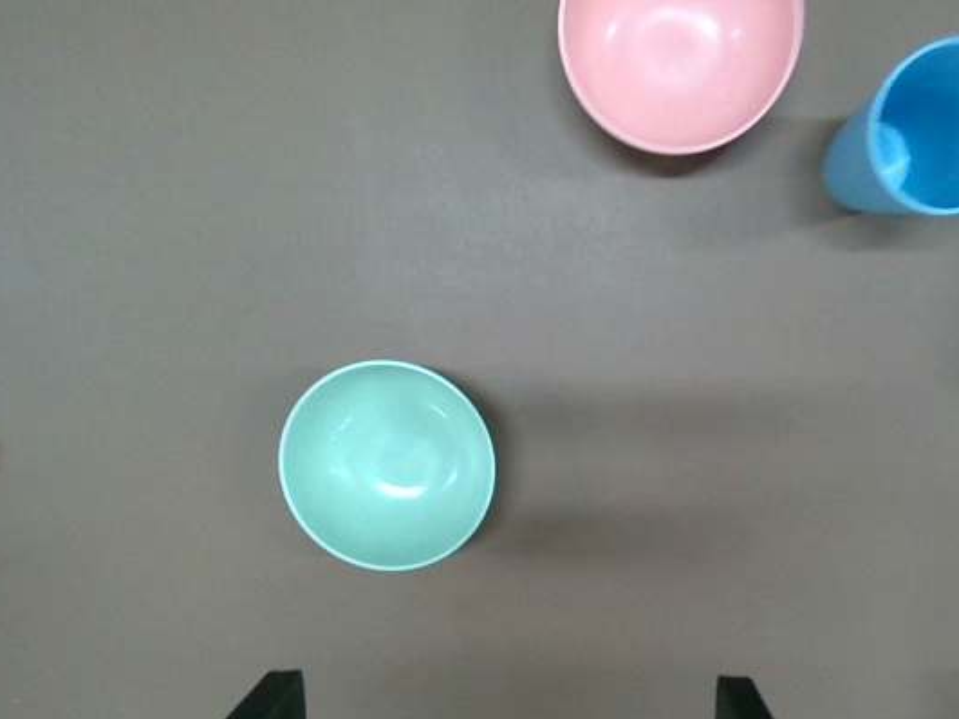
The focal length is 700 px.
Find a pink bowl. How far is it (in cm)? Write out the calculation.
Location: (676, 76)
Endpoints: (567, 77), (788, 77)
Apparent span = 788 − 567 = 221 px
Physical span ≈ 12.4 cm
Depth = focal length × physical span ÷ apparent span = 700 × 12.4 ÷ 221 = 39.3 cm
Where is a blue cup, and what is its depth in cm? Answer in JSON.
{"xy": [945, 136], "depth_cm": 39.9}
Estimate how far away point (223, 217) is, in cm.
45.4
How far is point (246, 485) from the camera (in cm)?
49.1
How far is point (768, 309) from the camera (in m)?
0.463
